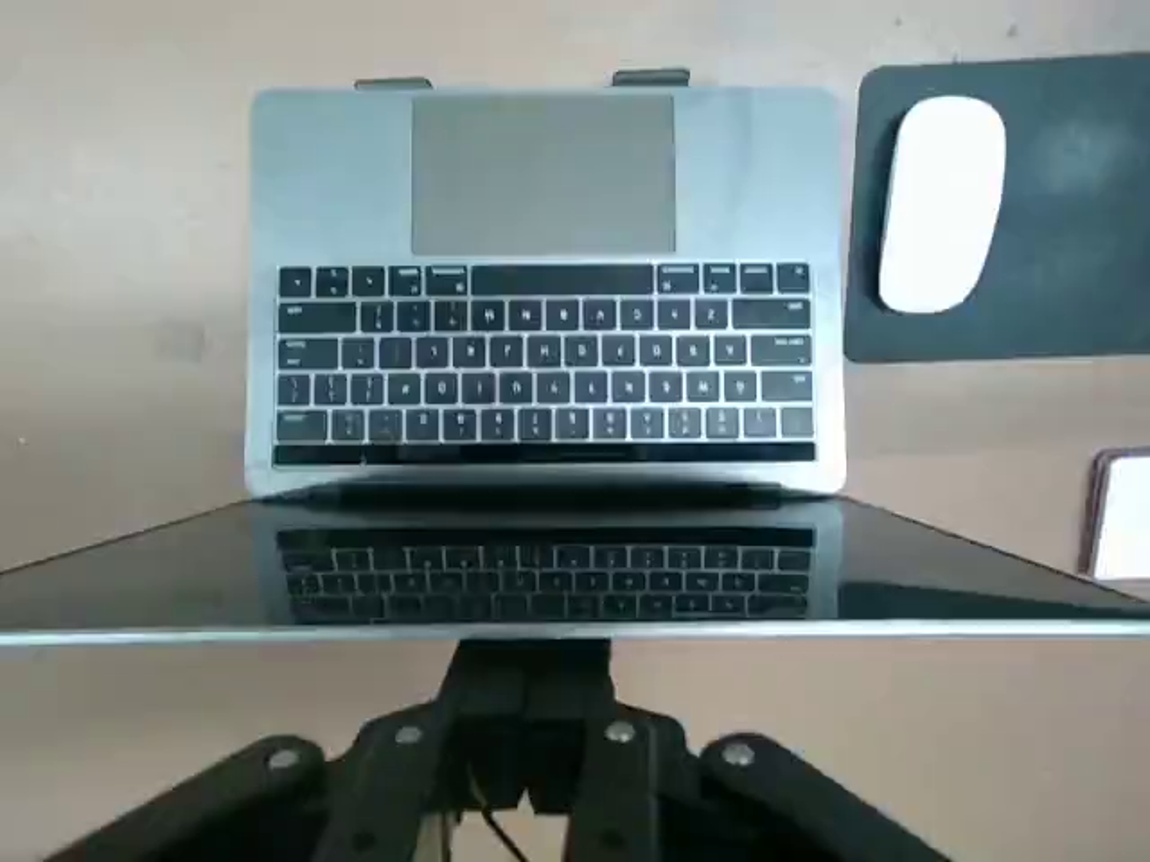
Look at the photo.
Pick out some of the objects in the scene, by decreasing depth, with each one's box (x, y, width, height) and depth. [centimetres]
dark gray mouse pad: [845, 54, 305, 309]; 40.2 cm
white computer mouse: [879, 95, 127, 219]; 36.5 cm
silver laptop: [246, 86, 599, 410]; 35.4 cm

